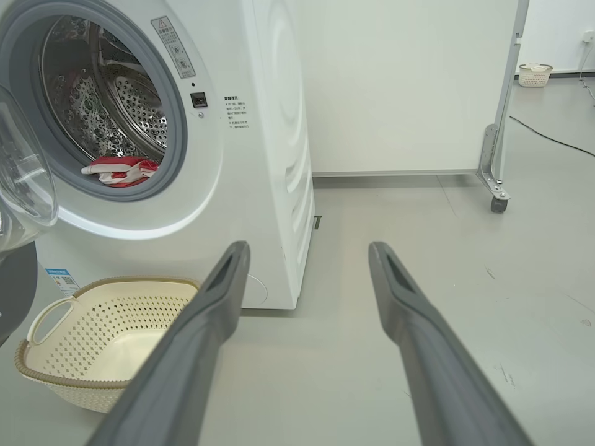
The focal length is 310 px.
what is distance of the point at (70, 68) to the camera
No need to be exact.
61 cm.

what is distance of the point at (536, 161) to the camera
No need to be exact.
128 cm.

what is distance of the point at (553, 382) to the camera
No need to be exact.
49 cm.

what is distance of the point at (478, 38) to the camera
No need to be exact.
86 cm.

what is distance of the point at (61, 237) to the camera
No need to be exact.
63 cm.

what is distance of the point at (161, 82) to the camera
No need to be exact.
46 cm.

